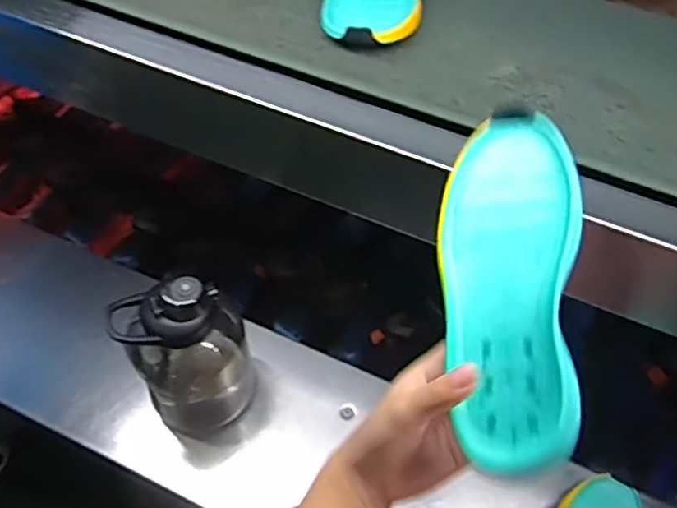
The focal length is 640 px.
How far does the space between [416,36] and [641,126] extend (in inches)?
8.66

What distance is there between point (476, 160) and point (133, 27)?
1.193ft

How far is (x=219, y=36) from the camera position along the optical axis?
598mm

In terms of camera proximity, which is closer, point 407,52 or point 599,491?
point 407,52

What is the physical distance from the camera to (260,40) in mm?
598

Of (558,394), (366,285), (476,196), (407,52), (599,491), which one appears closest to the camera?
(558,394)

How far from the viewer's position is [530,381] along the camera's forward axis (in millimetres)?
371

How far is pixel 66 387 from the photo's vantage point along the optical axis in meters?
0.85

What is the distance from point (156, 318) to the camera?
2.170 ft

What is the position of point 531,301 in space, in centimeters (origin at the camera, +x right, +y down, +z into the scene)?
(11.8, 2.9, 38.4)

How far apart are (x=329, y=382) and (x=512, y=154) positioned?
1.681ft

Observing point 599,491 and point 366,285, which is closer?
point 599,491

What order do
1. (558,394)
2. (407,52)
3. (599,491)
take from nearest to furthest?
(558,394)
(407,52)
(599,491)

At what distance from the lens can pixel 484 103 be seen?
0.55 metres

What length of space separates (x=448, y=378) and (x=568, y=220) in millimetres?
124

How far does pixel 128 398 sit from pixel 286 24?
20.32 inches

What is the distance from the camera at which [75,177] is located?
104.9 centimetres

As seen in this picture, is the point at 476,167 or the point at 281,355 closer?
the point at 476,167

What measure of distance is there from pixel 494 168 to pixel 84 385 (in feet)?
2.15

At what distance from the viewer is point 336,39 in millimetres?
571

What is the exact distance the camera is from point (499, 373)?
380 millimetres

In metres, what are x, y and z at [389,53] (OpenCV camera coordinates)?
(0.047, -0.187, 0.591)

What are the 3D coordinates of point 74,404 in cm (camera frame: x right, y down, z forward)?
(-33.7, 19.2, 83.0)
